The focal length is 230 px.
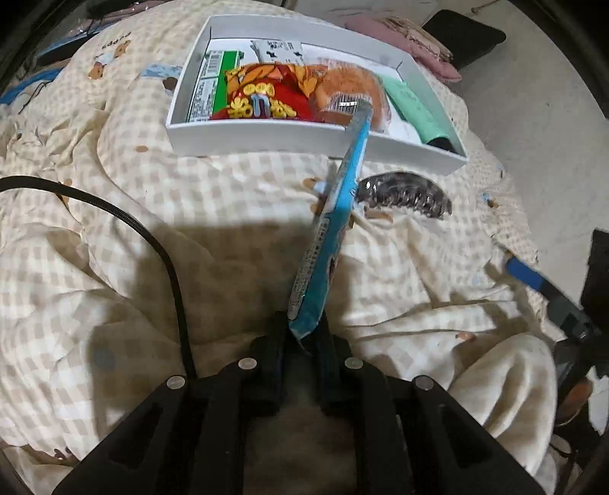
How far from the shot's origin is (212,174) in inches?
5.50

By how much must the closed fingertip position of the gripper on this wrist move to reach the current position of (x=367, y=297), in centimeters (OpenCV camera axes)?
(4.1, -1.3, 0.1)

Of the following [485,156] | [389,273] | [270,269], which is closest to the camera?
[270,269]

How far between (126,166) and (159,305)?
3.96 inches

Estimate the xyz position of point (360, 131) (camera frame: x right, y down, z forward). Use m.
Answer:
(0.040, -0.083, 0.131)

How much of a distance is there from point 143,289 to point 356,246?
0.13 meters

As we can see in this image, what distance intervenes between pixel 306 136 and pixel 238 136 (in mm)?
45

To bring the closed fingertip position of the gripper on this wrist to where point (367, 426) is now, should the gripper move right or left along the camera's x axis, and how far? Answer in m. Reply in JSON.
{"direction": "right", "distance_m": 0.018}

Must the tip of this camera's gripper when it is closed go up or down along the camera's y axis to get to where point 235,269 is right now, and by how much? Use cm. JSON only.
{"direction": "up", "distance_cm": 3.0}

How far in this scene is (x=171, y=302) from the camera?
108 mm

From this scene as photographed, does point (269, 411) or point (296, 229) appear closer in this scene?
point (269, 411)

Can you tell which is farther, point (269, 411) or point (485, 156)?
point (485, 156)

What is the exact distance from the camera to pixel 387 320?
0.417 ft

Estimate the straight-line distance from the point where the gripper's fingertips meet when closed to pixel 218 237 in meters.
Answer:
0.07

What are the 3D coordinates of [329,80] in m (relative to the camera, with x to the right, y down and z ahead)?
(0.023, -0.136, 0.138)

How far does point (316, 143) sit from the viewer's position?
151 mm

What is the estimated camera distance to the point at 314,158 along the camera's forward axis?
0.525 ft

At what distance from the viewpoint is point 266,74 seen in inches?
4.66

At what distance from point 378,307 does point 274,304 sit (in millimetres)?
62

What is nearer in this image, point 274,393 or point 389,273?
point 274,393

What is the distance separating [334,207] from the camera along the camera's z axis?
4.44 inches

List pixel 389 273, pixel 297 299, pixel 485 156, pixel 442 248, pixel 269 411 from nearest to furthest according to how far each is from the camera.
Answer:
pixel 269 411 < pixel 297 299 < pixel 389 273 < pixel 442 248 < pixel 485 156

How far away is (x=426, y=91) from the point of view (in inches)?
7.84

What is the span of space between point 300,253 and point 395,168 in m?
0.13

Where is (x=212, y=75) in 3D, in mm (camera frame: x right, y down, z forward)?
(-76, -162, 147)

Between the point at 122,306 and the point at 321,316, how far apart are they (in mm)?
97

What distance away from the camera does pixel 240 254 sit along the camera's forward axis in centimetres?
12.9
